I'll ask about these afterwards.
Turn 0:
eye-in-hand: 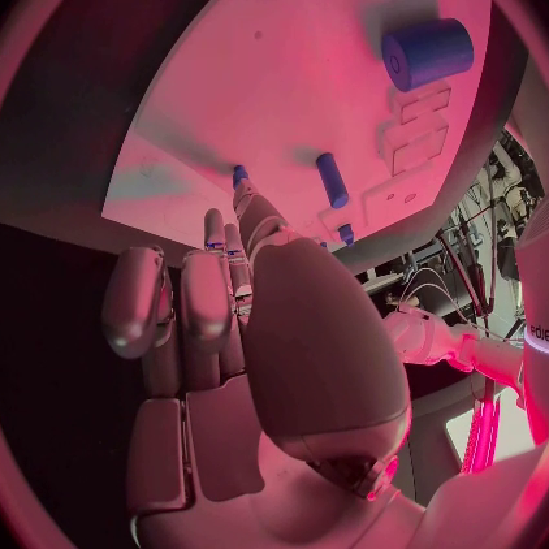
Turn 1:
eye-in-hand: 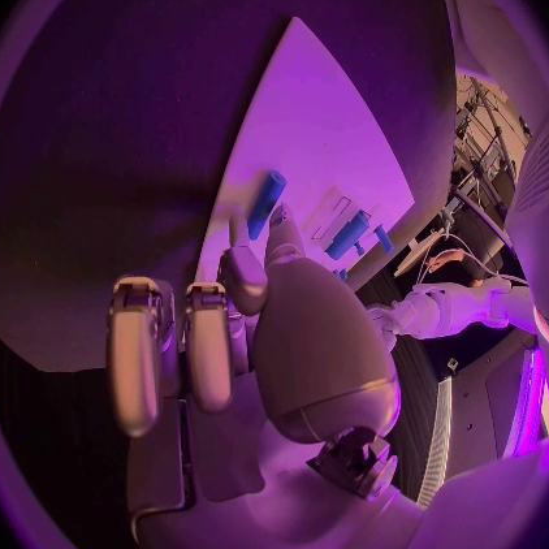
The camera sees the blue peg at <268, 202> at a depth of 0.125 m.
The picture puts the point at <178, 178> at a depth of 0.097 m.
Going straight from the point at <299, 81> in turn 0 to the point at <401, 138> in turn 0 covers 0.101 m.
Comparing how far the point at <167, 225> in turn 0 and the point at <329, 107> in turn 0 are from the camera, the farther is the point at <167, 225> in turn 0.
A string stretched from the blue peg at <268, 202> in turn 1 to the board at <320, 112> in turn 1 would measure 0.065 m.
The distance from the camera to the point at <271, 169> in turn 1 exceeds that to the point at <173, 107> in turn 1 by 0.053 m.
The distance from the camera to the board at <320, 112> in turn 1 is 0.098 m.
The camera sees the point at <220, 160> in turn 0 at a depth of 0.127 m.
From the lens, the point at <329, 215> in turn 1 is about 0.180 m away.
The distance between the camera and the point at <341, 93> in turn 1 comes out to 0.090 m.
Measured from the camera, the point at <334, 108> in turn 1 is 0.098 m away.
